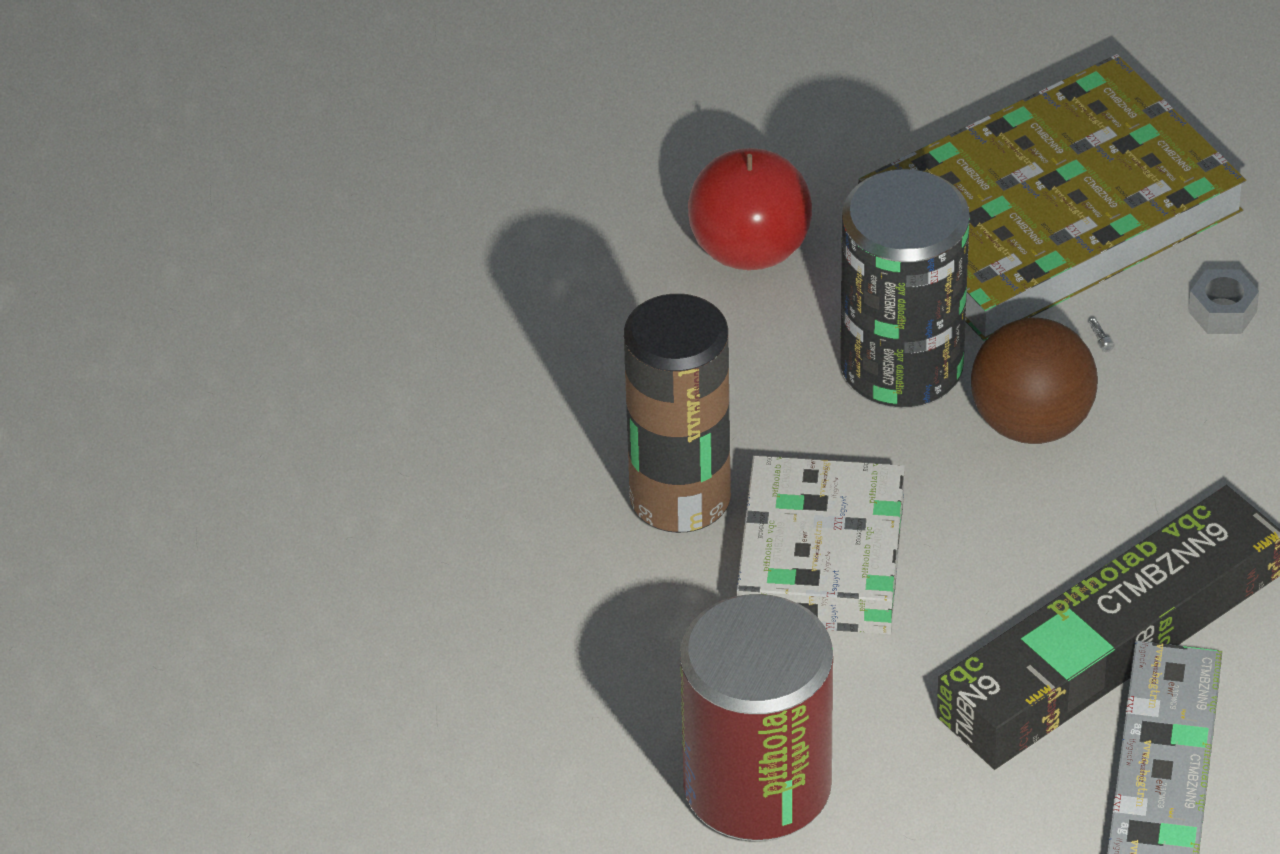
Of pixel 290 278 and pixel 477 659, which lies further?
pixel 290 278

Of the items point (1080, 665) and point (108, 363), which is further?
point (108, 363)

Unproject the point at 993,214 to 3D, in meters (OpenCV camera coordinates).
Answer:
(0.193, -0.116, 2.684)

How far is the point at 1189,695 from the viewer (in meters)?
2.44

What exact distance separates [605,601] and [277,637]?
170 mm

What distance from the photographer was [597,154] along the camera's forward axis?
108.52 inches

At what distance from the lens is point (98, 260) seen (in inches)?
106.72

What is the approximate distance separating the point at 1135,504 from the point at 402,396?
1.299 ft

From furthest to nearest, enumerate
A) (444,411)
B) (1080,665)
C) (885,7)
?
(885,7)
(444,411)
(1080,665)

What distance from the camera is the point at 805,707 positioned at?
93.09 inches

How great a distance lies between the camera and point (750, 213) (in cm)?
264.9

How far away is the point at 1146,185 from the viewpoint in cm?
269.6

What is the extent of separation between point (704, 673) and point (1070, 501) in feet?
0.98

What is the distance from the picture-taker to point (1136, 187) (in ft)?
8.84

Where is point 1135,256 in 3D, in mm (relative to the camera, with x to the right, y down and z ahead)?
(271, -93, 2688)

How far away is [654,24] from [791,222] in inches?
8.63

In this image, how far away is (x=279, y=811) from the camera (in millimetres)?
2455
